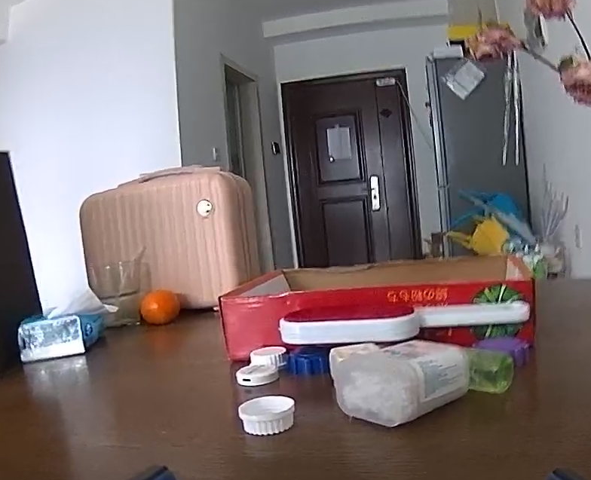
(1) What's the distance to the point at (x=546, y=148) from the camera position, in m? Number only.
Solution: 2.560
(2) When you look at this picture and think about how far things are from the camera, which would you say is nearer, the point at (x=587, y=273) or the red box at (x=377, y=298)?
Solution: red box at (x=377, y=298)
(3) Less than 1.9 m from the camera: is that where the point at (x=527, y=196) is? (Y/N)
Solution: N
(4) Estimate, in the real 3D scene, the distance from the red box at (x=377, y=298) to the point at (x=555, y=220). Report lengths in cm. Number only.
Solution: 222.0
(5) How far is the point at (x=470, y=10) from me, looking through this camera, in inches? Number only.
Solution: 147.8
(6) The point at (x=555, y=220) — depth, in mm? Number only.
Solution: 2447
